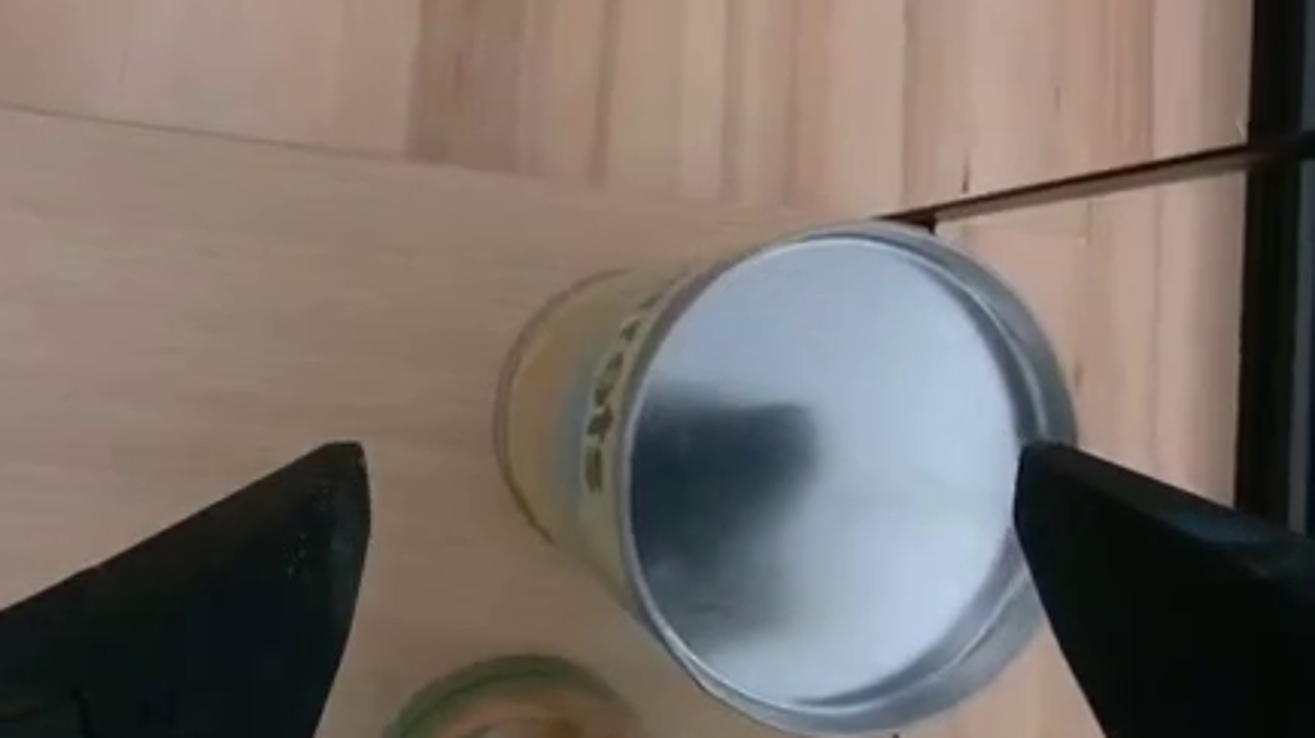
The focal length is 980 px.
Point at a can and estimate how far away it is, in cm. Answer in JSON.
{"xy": [775, 405], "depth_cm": 13.0}
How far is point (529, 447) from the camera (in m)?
0.180
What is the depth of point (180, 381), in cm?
20.0
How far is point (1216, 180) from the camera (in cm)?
32.6
